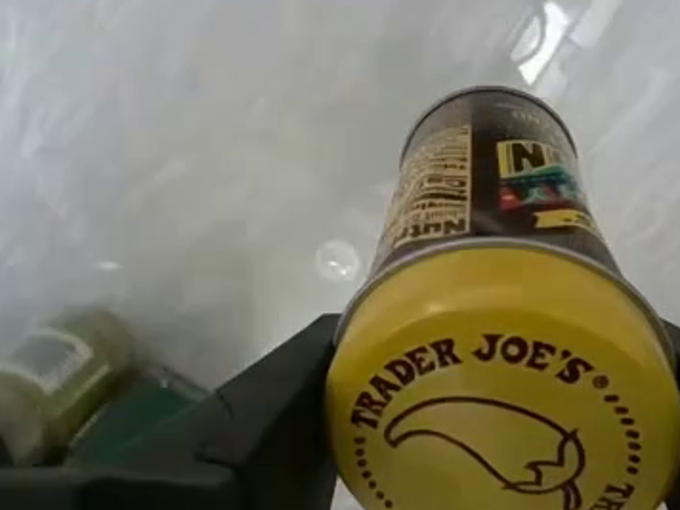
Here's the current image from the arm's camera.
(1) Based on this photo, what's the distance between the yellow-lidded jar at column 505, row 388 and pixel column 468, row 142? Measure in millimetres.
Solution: 57 mm
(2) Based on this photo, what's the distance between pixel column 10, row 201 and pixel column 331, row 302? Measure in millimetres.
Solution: 138 mm
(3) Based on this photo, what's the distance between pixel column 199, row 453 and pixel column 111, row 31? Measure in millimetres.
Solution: 226 mm
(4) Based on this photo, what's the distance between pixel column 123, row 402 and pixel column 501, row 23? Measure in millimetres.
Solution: 210 mm
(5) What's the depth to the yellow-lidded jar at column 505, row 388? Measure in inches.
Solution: 2.7 in
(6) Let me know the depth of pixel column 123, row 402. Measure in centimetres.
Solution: 26.2 cm
